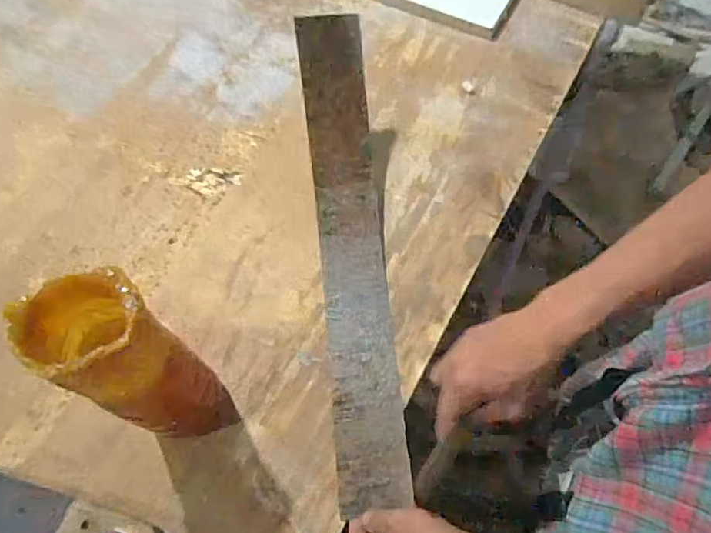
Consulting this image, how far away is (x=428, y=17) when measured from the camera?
889mm

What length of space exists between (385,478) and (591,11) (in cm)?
77.2

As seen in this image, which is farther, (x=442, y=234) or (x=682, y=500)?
(x=442, y=234)

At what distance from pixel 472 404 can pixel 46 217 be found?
0.609 metres

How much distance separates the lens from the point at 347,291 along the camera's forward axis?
2.151 ft

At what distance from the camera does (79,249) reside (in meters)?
0.723

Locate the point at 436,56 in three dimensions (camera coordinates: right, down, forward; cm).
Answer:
(12.5, -30.8, 83.5)

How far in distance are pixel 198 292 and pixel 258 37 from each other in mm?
427

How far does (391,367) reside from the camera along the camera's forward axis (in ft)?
1.997

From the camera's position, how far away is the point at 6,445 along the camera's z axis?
1.981 feet

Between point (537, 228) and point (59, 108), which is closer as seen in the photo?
point (59, 108)

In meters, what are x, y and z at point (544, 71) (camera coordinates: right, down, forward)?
(0.284, -0.286, 0.817)

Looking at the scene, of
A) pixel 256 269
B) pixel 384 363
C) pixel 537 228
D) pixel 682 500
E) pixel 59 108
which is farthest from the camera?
pixel 537 228

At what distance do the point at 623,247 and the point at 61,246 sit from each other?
654mm

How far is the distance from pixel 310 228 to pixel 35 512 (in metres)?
0.417

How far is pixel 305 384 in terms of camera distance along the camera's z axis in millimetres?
607

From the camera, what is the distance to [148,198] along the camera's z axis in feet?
2.484

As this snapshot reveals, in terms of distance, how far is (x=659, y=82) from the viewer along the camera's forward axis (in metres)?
1.795

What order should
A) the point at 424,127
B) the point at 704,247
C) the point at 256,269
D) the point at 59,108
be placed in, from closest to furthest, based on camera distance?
1. the point at 704,247
2. the point at 256,269
3. the point at 424,127
4. the point at 59,108

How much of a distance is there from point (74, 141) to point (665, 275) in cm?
77.1

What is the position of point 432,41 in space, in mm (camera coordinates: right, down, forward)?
(121, -337, 854)

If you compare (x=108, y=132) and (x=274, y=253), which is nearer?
(x=274, y=253)

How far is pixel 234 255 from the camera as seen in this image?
0.699 metres
